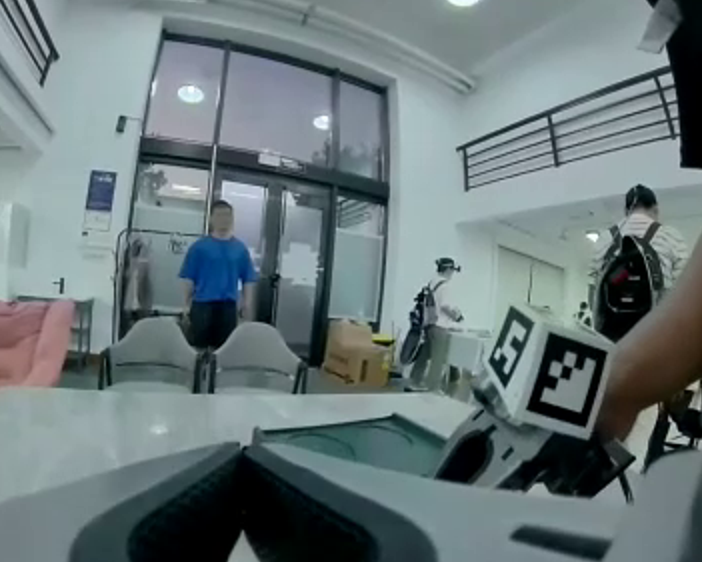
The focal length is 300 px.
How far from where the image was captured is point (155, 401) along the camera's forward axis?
49.1cm

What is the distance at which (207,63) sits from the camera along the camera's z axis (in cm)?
328.8

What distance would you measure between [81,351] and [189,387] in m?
1.956

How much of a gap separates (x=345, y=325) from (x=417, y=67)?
428.6 centimetres

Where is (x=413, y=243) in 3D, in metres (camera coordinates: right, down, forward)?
(0.920, -0.557, 4.657)

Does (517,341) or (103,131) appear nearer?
(517,341)

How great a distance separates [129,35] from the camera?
8.050ft

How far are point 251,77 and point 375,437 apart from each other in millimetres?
4649

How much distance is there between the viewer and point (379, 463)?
0.348 m

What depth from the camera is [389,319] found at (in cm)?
453.2

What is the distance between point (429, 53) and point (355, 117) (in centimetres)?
167.5

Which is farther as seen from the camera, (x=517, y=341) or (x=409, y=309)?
(x=409, y=309)

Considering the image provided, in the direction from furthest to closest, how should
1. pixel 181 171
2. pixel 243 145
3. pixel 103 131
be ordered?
pixel 243 145 → pixel 181 171 → pixel 103 131

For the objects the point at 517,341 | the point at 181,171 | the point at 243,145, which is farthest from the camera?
the point at 243,145

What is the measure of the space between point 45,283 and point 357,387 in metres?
3.700

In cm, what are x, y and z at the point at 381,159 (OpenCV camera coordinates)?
(54.1, -193.9, 488.1)

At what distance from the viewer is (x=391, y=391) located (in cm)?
360.8

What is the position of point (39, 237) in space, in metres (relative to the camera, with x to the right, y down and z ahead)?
(-3.083, -0.537, 1.976)

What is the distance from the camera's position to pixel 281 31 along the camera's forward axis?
3570mm

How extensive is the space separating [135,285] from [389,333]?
344.1cm

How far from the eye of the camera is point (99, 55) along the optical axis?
226.1cm

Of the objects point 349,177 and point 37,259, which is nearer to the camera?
point 37,259

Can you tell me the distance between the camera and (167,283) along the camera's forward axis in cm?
283.6
